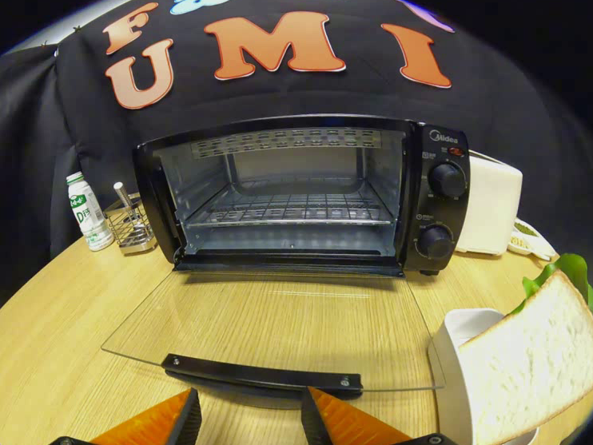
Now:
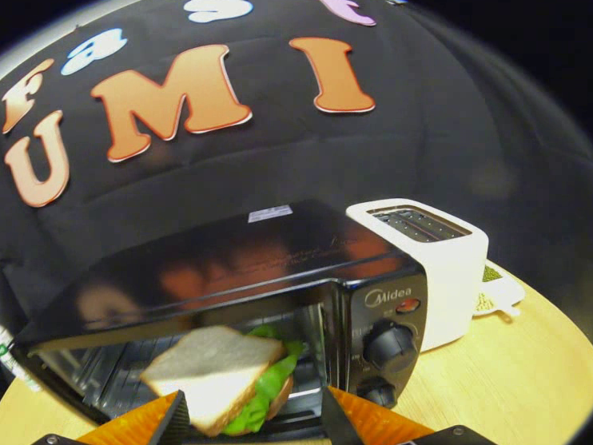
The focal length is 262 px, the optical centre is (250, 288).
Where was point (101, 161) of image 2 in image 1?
[206, 79]
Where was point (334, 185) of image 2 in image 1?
hidden
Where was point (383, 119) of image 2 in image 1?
[457, 97]
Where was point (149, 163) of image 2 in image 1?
[249, 85]
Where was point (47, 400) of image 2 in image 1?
[108, 256]
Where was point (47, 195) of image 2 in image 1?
[146, 100]
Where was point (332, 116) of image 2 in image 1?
[414, 84]
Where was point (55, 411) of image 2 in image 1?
[115, 262]
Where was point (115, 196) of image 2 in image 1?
[214, 107]
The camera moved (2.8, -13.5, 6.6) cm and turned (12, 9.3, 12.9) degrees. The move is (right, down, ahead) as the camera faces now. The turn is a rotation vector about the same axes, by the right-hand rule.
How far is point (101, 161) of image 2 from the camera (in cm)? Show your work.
In image 1: (206, 79)
Lens distortion: too large to triangulate
Estimated depth: about 48.2 cm
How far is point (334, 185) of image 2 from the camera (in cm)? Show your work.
In image 1: hidden, so can't triangulate
Estimated depth: about 52.8 cm
